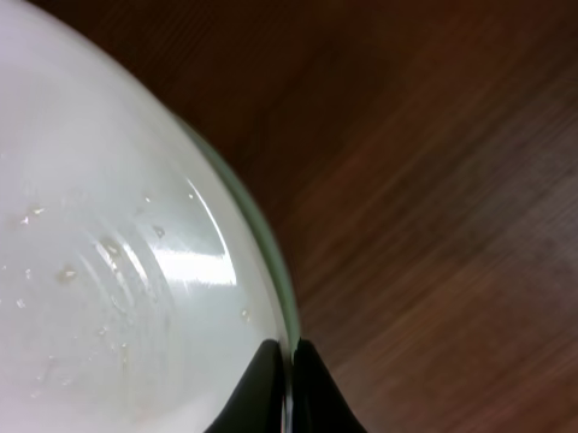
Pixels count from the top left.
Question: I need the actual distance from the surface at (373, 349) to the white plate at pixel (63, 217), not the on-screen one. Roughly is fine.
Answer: Roughly 12 centimeters.

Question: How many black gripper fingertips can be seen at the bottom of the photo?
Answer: Two black fingertips can be seen.

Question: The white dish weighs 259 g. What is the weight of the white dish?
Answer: 259 g

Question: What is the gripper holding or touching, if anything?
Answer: The gripper is at the rim of the white dish, with its fingertips on either side of the edge.

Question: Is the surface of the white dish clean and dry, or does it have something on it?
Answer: It has small drops and spots on it.

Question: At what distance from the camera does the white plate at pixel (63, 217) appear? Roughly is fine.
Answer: Looks like 13 centimeters.

